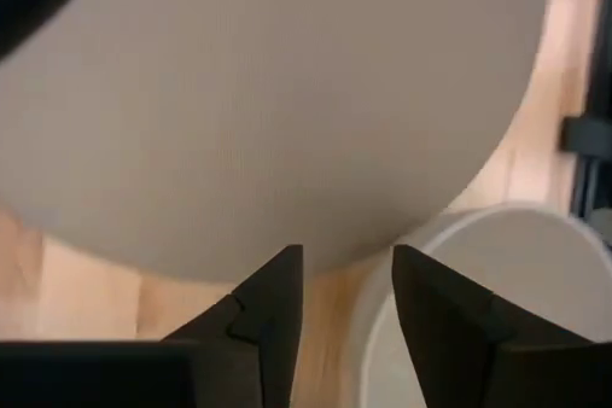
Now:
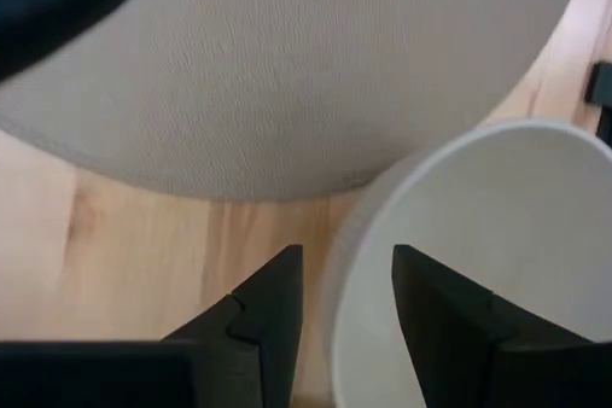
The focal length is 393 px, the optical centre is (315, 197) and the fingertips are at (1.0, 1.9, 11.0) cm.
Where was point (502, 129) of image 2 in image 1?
[490, 213]
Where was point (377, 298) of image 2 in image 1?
[401, 358]
